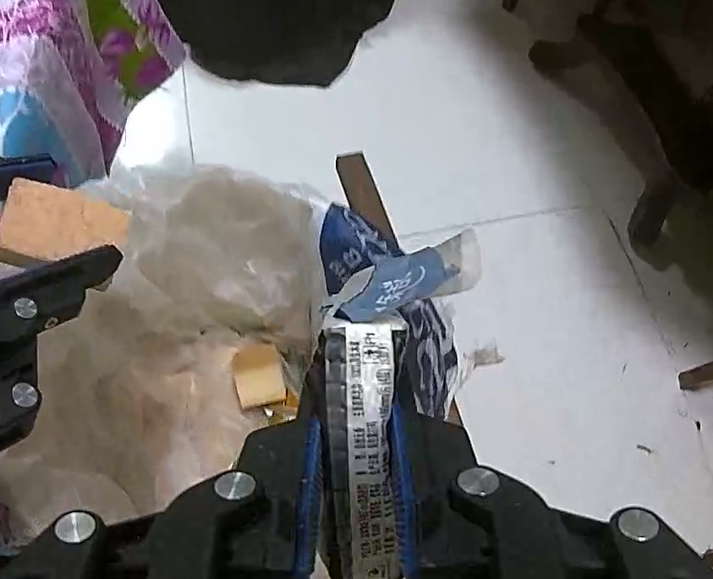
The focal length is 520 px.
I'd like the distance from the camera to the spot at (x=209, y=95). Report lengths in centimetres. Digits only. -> 92.2
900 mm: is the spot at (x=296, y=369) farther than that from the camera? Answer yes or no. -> no
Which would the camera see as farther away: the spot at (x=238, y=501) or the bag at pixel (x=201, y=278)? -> bag at pixel (x=201, y=278)
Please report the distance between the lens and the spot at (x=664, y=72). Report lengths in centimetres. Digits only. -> 91.2
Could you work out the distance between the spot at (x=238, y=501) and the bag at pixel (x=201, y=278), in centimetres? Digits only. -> 28.6
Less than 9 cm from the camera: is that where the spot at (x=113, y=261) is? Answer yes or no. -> no
